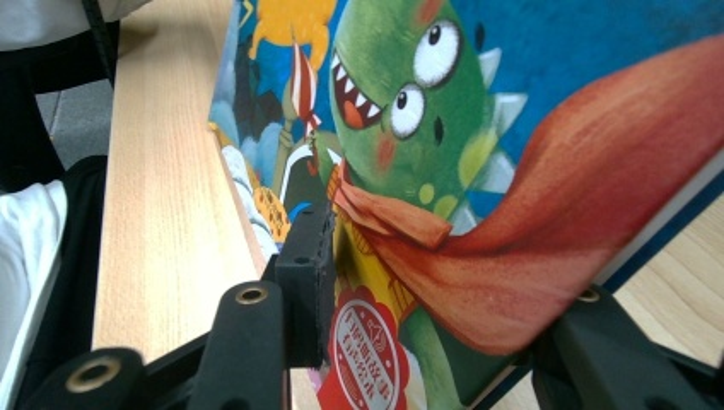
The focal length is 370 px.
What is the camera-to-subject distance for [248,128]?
18.8 cm

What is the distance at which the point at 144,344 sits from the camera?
0.150m

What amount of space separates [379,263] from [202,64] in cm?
27.3

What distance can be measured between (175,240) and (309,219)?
4.70 inches

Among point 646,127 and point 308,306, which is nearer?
point 646,127

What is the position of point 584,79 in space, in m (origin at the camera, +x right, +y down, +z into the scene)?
(0.033, -0.018, 0.054)

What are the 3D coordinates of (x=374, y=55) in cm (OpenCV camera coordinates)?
(0.3, -3.6, 9.0)

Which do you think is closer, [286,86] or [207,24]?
[286,86]

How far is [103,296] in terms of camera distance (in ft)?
0.543

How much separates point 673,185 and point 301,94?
4.41 inches

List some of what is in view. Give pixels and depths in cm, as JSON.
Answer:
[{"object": "cover", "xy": [477, 171], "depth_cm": 6.8}]

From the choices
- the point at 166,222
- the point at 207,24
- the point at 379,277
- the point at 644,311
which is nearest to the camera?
the point at 379,277

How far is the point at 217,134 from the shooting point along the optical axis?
22.3 centimetres

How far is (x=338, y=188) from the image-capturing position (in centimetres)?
10.8

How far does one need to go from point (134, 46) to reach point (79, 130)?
106.7cm

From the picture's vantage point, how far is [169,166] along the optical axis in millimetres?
218

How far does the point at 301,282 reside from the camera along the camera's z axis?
2.85 inches

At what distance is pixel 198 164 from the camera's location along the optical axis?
217mm
